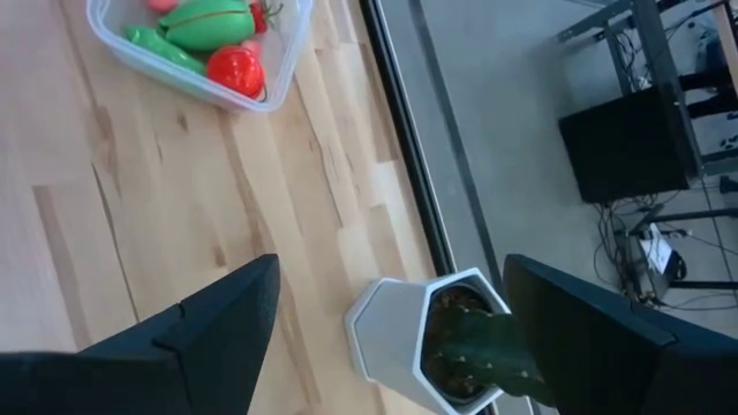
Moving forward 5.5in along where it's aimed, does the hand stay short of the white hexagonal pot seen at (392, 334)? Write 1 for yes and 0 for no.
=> 1
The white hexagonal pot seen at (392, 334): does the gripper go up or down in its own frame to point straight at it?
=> down
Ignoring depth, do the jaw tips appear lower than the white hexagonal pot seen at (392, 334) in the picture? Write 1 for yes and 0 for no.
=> 0
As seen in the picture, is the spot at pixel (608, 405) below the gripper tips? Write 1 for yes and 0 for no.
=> 1
